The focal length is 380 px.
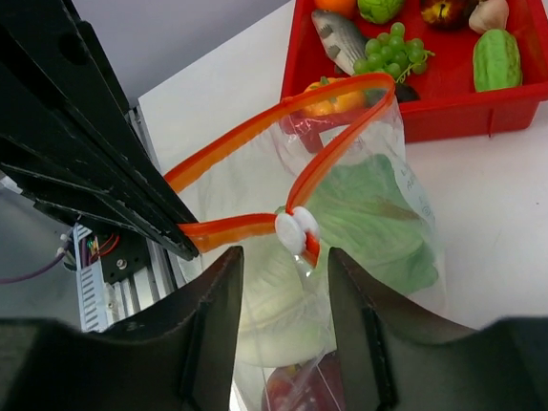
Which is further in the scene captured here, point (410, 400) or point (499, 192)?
point (499, 192)

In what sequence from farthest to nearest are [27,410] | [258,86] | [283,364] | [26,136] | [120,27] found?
[120,27] > [258,86] > [283,364] > [26,136] > [27,410]

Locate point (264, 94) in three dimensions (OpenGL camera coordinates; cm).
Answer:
(-1.4, 17.7, -59.5)

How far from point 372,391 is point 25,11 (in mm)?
135

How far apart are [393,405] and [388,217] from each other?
167mm

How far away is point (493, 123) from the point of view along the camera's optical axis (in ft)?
1.284

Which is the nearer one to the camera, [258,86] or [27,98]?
[27,98]

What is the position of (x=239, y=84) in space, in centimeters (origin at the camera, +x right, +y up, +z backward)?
(-5.8, 20.3, -63.0)

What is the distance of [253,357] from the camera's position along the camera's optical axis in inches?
8.60

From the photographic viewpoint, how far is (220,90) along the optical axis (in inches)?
25.31

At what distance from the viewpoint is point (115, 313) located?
0.492 m

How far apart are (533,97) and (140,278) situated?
49.8cm

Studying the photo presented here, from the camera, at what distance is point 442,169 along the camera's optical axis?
42.1 cm

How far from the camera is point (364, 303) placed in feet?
0.291

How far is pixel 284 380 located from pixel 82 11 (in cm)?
67.0

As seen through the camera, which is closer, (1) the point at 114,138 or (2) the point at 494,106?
(1) the point at 114,138

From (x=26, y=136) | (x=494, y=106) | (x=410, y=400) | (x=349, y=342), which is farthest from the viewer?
(x=494, y=106)

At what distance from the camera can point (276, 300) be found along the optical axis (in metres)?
0.214

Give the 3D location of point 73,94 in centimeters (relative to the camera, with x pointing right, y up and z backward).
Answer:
(-6.4, 3.6, -12.2)

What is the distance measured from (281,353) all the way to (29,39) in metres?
0.186

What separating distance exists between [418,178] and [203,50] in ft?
1.730

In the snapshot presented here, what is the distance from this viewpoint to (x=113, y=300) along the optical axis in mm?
503

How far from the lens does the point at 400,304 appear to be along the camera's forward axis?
0.088 m
